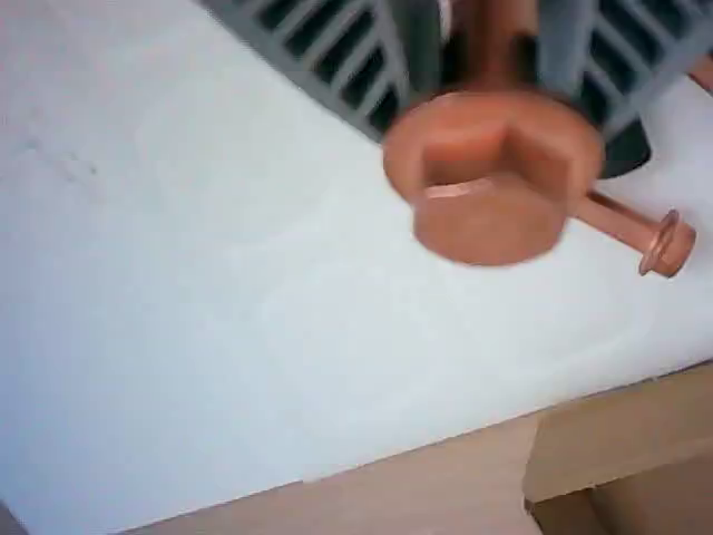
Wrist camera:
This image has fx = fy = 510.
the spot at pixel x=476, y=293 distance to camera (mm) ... 258
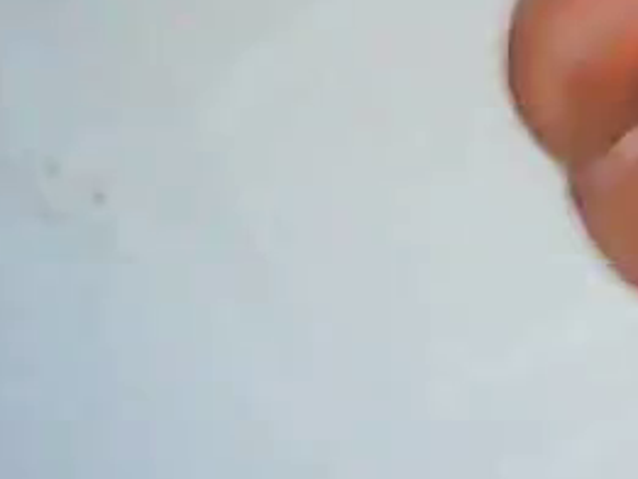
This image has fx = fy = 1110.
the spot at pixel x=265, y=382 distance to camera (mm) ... 238
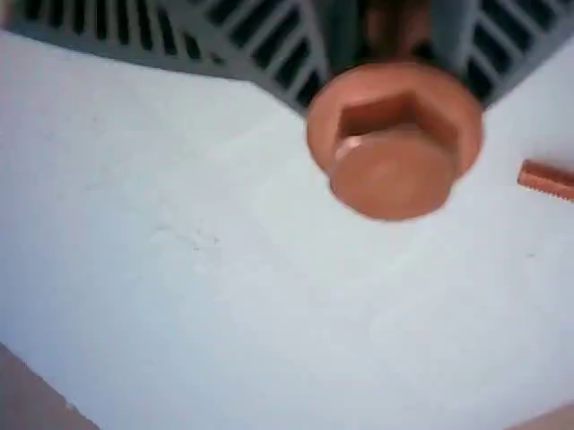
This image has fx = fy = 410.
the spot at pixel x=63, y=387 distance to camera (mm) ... 195
